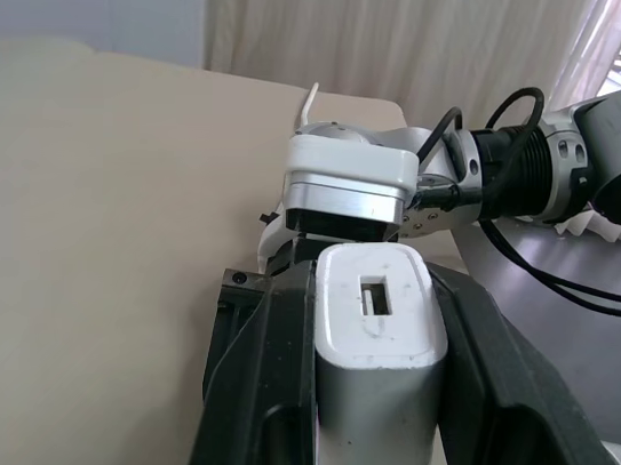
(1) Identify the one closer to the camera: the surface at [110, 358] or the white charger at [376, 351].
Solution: white charger at [376, 351]
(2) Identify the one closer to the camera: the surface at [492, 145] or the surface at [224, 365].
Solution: surface at [224, 365]
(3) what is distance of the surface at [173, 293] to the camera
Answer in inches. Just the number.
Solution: 10.6
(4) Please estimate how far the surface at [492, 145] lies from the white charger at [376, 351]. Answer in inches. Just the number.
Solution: 9.5
